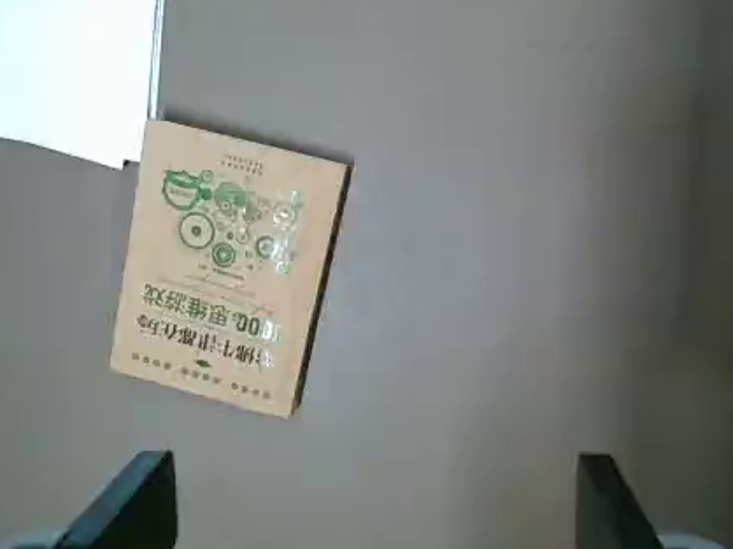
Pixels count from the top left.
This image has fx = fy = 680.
Compared with the jaws, the tan book is off to the left.
On the wrist cam picture, the tan book is away from where the fingers aim, vertically, by 0.6 centimeters up.
The depth of the tan book is 57.5 centimeters.
